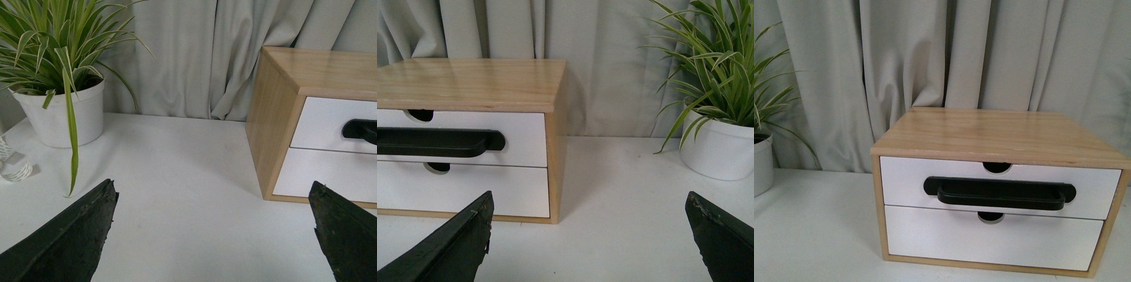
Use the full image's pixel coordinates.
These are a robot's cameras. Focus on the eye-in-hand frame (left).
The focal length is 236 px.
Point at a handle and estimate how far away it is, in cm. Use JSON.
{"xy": [360, 130], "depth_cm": 31.0}
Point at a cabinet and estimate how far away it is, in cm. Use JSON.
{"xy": [268, 117], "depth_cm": 42.0}
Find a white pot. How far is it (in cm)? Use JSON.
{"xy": [62, 112], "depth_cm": 44.3}
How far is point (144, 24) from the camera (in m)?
0.51
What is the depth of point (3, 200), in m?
0.38
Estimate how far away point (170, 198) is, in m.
0.41
